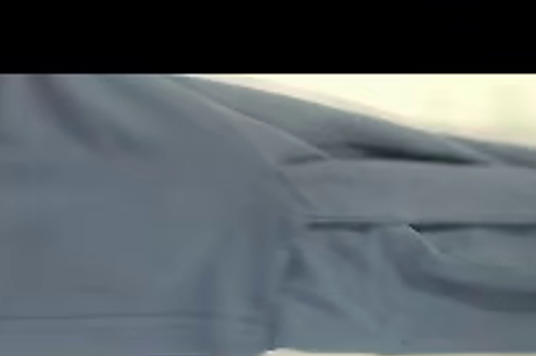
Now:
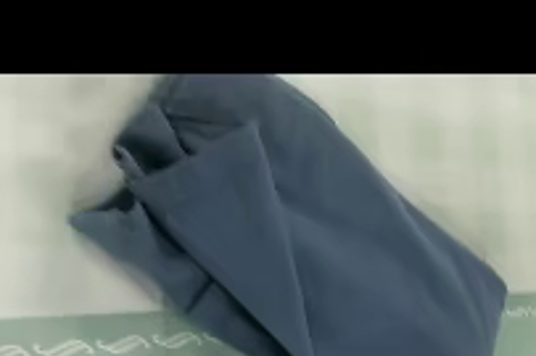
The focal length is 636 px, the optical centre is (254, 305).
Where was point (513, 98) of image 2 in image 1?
out of view
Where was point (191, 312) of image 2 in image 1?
out of view
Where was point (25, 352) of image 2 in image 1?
out of view
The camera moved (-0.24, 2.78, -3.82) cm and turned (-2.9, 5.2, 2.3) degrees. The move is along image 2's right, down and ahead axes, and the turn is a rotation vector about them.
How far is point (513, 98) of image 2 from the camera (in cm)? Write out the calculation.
Match in image 1: out of view, so can't triangulate
Depth ≈ 59.3 cm
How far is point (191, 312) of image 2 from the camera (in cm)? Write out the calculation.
Match in image 1: out of view, so can't triangulate
Depth ≈ 38.6 cm
